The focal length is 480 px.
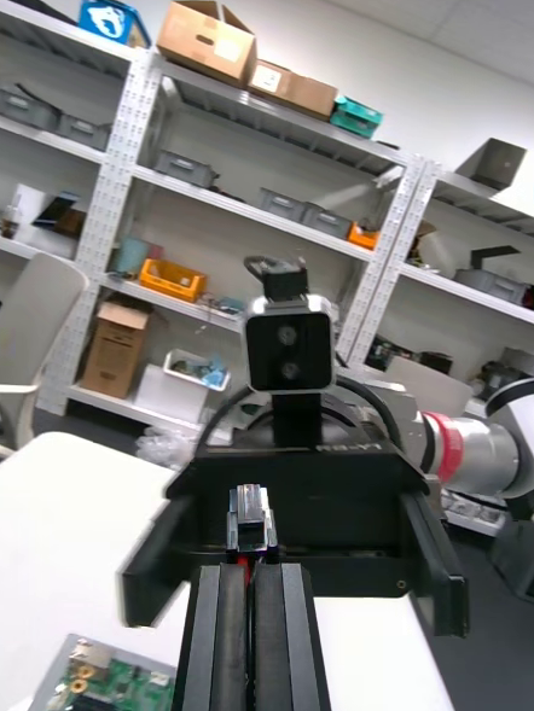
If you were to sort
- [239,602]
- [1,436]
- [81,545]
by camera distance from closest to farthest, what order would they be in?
[239,602] < [81,545] < [1,436]

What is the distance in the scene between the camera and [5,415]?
4.199 ft

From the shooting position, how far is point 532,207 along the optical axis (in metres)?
2.455

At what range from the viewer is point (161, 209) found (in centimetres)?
269.1

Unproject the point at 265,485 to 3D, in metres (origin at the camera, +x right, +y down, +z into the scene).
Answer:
(-0.001, 0.060, 0.217)

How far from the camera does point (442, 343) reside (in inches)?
115.27

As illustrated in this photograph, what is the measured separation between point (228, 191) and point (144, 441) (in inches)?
57.70

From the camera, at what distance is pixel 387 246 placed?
2.500m

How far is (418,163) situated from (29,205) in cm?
198.8

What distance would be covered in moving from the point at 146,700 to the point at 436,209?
287.8cm

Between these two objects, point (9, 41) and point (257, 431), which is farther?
point (9, 41)

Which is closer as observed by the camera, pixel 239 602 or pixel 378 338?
pixel 239 602

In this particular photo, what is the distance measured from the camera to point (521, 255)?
9.208 ft

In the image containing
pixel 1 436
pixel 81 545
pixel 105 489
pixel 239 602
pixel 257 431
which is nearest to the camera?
pixel 239 602

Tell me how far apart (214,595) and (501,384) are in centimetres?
298.6

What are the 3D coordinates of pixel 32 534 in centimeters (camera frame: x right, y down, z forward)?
(-31.7, 24.2, 62.9)

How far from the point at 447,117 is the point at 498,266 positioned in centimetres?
89.8

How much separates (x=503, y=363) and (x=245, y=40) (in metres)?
2.238

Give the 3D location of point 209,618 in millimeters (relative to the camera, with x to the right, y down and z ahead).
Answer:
(-11, 51, 90)

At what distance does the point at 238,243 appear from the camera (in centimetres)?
273.5

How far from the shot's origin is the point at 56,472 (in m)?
0.789

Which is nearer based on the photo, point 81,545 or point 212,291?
point 81,545

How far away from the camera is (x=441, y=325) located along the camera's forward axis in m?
2.905
